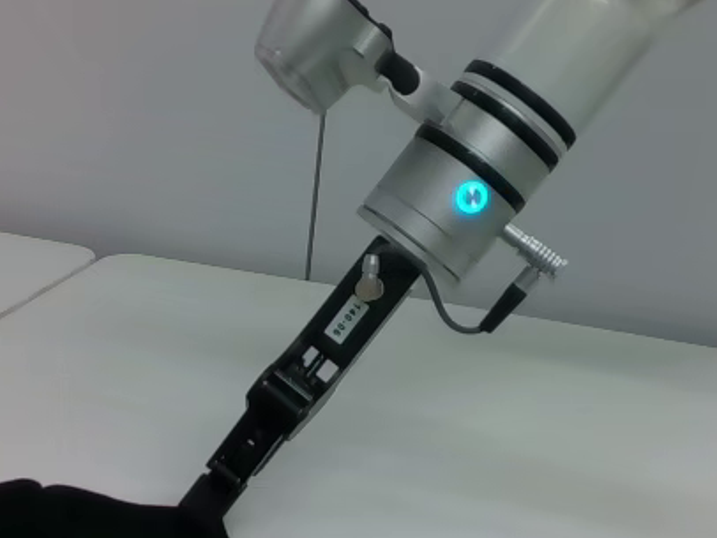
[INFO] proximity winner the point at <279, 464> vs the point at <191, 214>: point at <279, 464>
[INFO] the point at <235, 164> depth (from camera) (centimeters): 84.5
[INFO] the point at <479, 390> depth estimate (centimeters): 67.2
